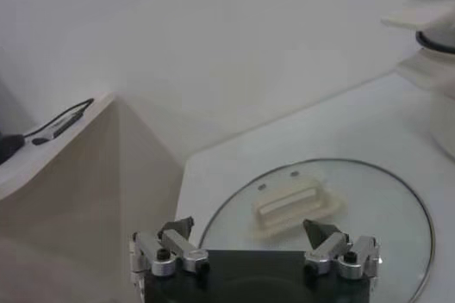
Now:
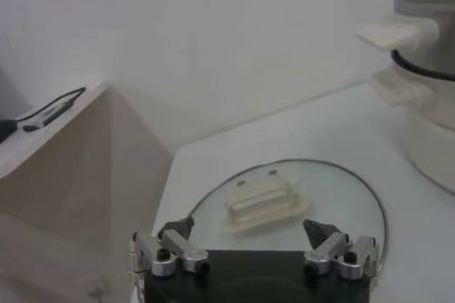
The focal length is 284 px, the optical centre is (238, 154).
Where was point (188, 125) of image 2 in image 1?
[198, 132]
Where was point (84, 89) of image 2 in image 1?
[92, 100]
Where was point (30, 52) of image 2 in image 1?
[34, 67]
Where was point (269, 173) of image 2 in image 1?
[291, 175]
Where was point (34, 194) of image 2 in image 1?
[41, 213]
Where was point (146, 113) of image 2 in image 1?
[155, 122]
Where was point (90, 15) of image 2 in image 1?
[95, 26]
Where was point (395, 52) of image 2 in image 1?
[420, 35]
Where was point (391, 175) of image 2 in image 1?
[423, 167]
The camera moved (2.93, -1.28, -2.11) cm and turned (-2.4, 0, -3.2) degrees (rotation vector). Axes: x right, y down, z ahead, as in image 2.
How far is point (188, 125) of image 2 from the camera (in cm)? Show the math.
In image 1: (198, 132)
Lens distortion: small
Corrected for the turn = (198, 132) rotated by (2.4, 0, 3.2) degrees = (199, 118)
Parallax in x = 199 - 188 = 11 px
Pixels from centre = 199 - 238 = -39 px
Depth = (focal length * move right - pixels from centre * move ahead) / parallax = (284 * 2.93 - (-39) * (-2.11)) / 11 = (832.12 - 82.29) / 11 = 749.83 / 11 = 68.2 cm
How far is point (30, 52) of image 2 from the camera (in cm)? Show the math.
In image 1: (34, 67)
Lens distortion: small
Corrected for the turn = (34, 67) rotated by (2.4, 0, 3.2) degrees = (37, 42)
Parallax in y = 42 - 52 = -10 px
Pixels from centre = 42 - 154 = -112 px
Depth = (focal length * move down - pixels from centre * move ahead) / parallax = (284 * (-1.28) - (-112) * (-2.11)) / (-10) = (-363.52 - 236.32) / (-10) = -599.84 / (-10) = 60.0 cm
